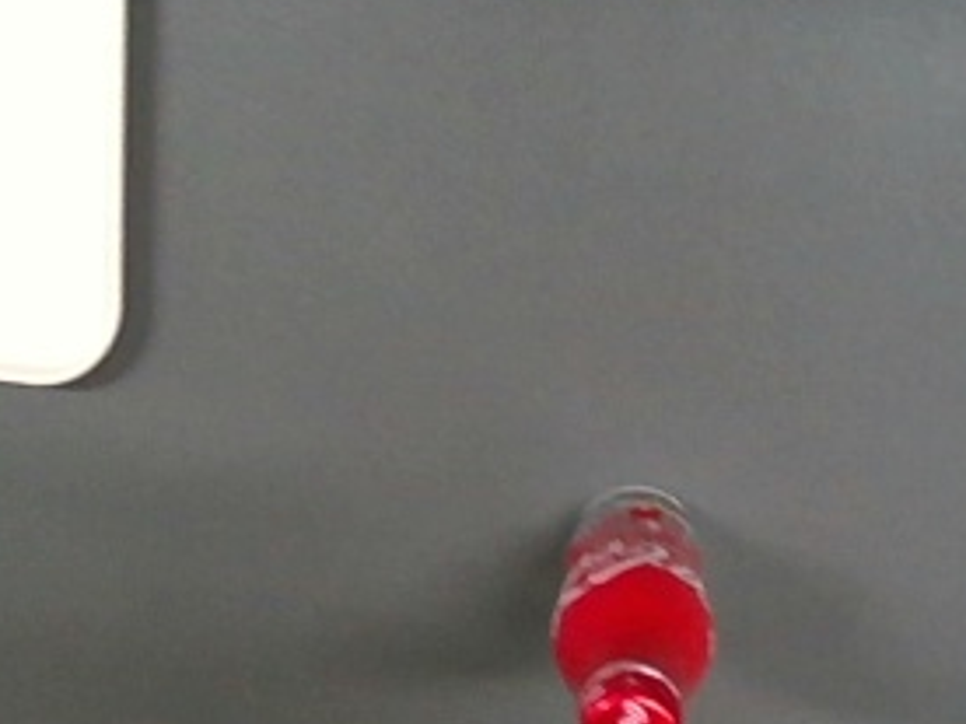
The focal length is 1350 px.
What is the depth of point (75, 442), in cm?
54.6
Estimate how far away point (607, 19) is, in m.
0.49
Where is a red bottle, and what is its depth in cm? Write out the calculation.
Position in the image: (631, 627)
Edges: (554, 633), (712, 633)
Span in pixels = 712 − 554 = 158 px
Actual span ≈ 5.0 cm
Depth = focal length × actual span ÷ span in pixels = 1350 × 5.0 ÷ 158 = 42.7 cm
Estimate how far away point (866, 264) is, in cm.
50.9
